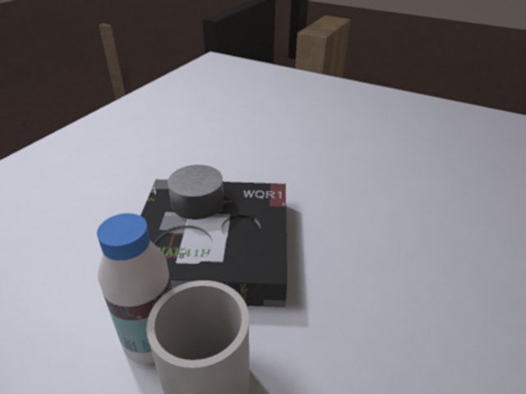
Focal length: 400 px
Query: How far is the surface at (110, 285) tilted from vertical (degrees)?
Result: 22
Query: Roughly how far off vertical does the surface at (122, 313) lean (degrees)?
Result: 0
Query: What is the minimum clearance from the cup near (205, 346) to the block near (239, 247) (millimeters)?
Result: 39
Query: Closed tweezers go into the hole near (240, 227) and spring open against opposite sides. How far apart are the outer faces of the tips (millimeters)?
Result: 37
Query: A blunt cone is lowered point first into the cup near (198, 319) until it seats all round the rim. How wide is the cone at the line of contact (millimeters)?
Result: 53
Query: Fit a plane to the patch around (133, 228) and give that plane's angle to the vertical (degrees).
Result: 90
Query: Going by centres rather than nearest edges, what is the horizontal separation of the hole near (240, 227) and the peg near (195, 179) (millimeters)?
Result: 58
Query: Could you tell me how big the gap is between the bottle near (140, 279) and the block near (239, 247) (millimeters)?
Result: 11
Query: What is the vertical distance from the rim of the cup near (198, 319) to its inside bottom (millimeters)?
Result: 75
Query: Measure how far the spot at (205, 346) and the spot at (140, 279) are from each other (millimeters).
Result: 92
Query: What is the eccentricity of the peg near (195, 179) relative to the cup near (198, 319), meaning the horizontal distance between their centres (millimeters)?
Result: 174
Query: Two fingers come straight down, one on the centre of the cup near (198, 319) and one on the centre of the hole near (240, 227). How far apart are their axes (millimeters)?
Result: 137
